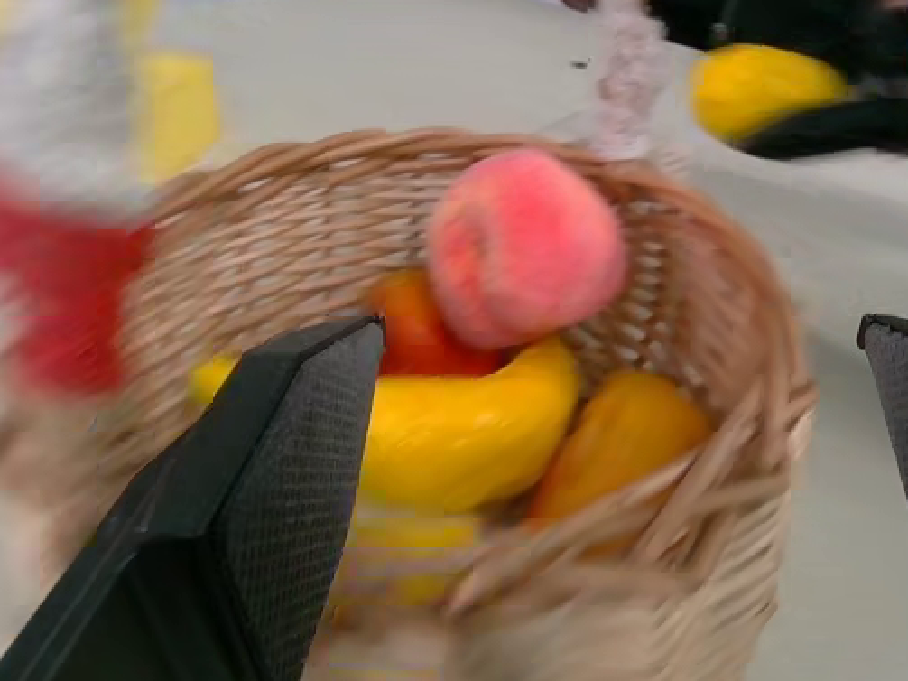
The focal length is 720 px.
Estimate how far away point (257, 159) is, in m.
0.241
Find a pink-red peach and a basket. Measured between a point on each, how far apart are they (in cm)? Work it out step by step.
Pink-red peach: at (526, 241), depth ≈ 21.9 cm
Basket: at (273, 241), depth ≈ 25.3 cm
Gap across the image ≈ 9.2 cm
Depth gap = 25.3 − 21.9 = 3.4 cm
Straight-line distance = √(gap across the image² + depth gap²) = √(9.2² + 3.4²) = 9.8 cm
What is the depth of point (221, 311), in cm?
24.0
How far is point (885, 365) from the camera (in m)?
0.097
